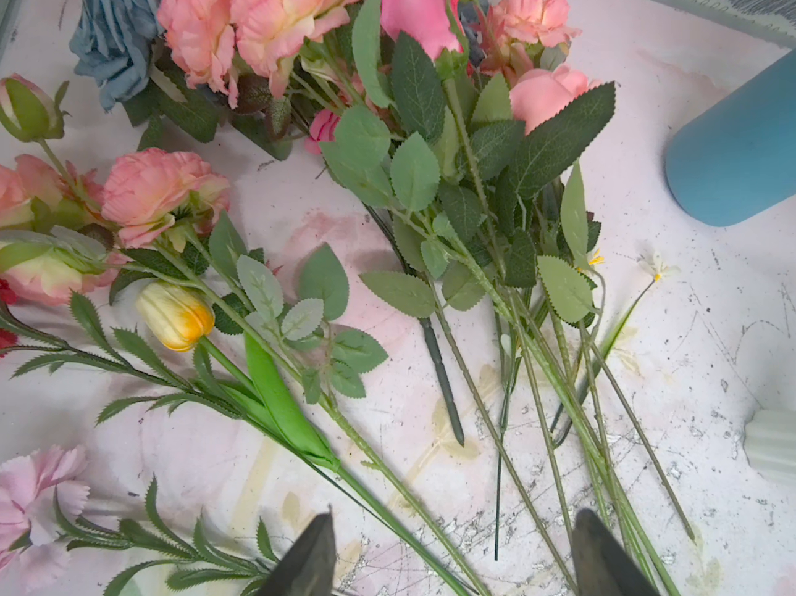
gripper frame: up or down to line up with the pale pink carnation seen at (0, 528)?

down

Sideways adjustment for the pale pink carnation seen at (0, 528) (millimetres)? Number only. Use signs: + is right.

-225

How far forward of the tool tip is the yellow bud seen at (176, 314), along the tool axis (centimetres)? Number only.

15.7

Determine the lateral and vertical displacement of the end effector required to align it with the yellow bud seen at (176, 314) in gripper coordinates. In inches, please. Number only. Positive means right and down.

[-6.6, 1.3]

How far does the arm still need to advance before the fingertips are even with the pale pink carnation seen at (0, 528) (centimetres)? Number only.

7.3

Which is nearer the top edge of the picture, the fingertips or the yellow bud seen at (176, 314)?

the yellow bud seen at (176, 314)

